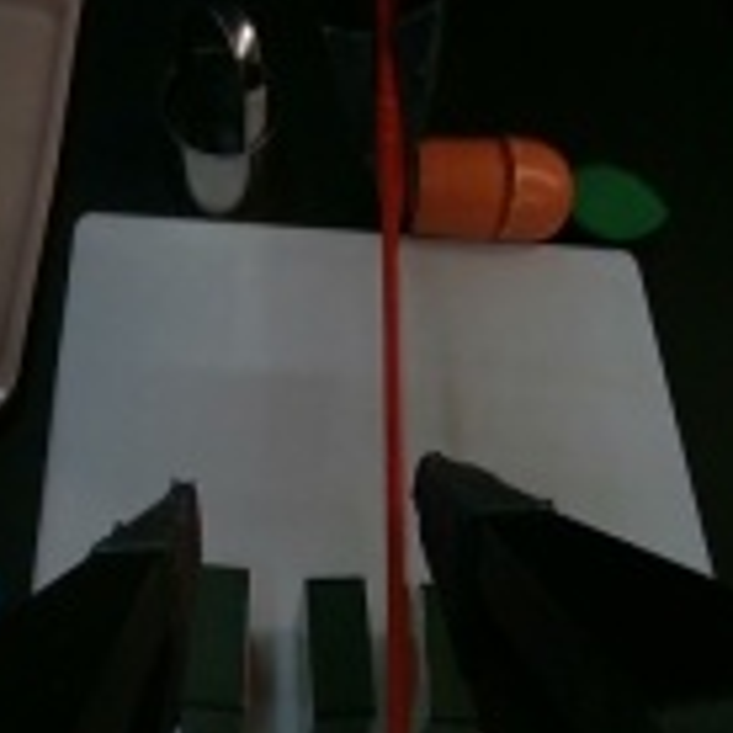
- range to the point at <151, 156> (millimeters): 338
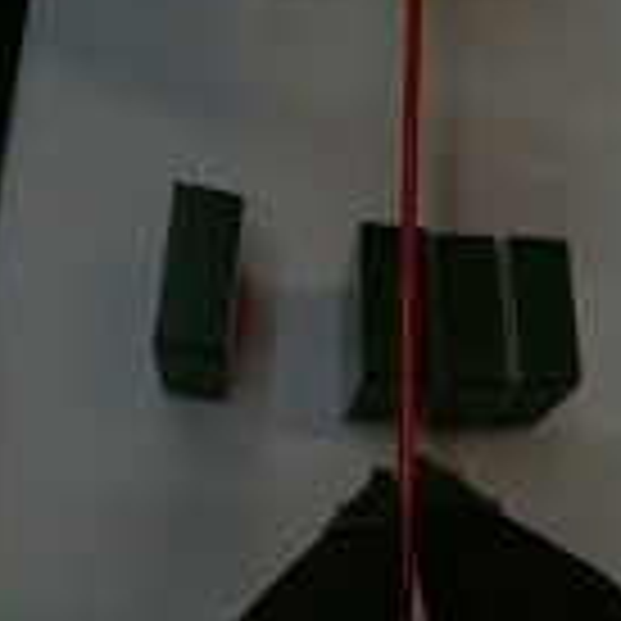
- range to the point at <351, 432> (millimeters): 199
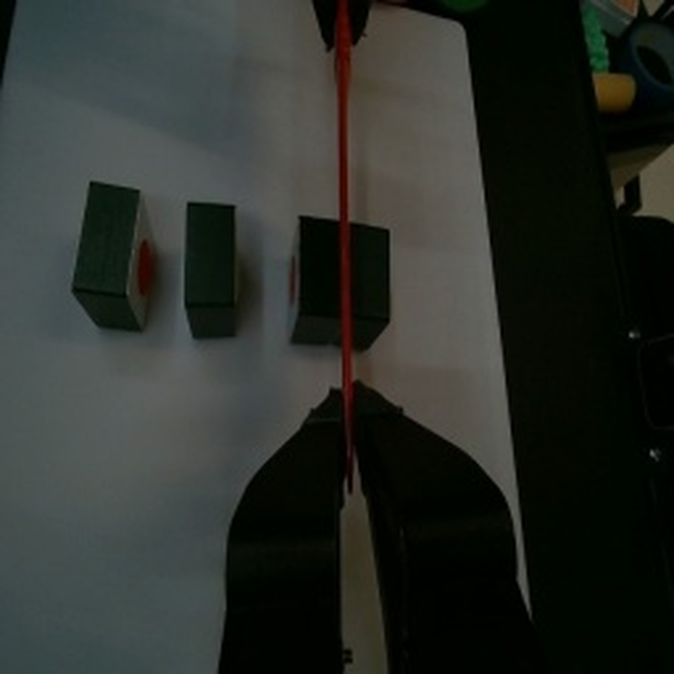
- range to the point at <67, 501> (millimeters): 151
